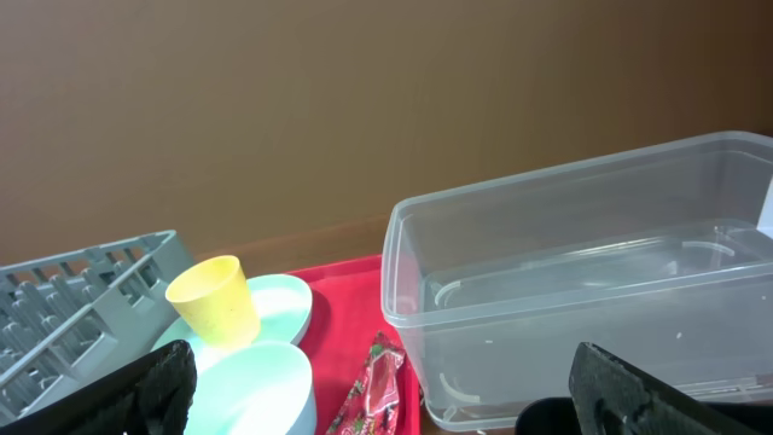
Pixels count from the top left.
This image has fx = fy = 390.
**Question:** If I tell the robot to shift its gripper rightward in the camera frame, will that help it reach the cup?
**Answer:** no

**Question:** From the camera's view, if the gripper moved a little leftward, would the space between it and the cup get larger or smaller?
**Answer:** smaller

